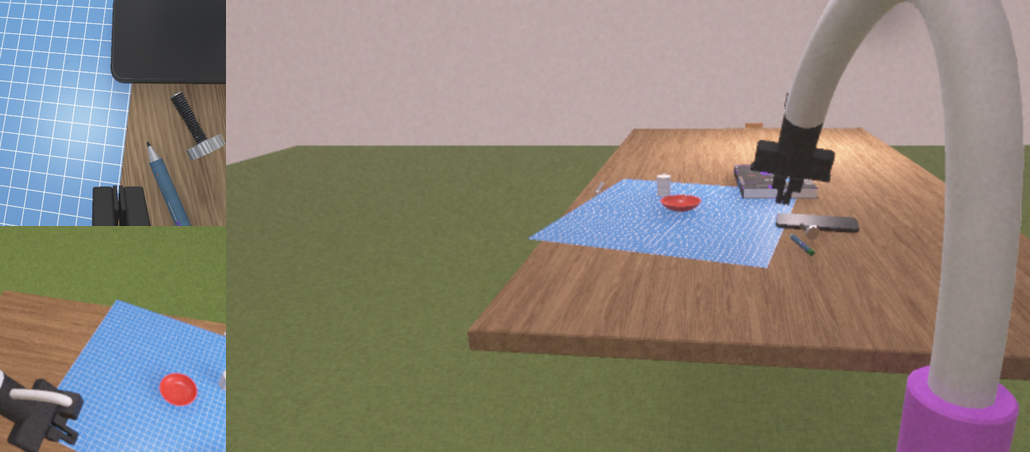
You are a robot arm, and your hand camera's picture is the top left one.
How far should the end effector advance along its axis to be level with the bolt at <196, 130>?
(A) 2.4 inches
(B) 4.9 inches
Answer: A
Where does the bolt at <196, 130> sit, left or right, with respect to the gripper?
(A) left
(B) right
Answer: B
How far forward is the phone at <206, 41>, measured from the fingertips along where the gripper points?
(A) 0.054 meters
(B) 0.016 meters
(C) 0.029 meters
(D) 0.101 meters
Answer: D
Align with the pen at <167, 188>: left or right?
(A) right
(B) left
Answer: A
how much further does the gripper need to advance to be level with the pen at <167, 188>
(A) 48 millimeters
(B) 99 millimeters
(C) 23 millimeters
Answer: A
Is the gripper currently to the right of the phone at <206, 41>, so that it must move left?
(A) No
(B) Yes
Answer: A
